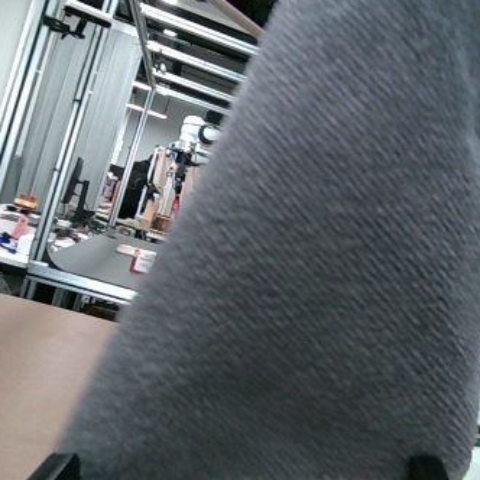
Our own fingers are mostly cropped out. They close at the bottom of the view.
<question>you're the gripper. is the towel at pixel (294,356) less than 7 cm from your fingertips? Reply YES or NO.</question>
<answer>YES.</answer>
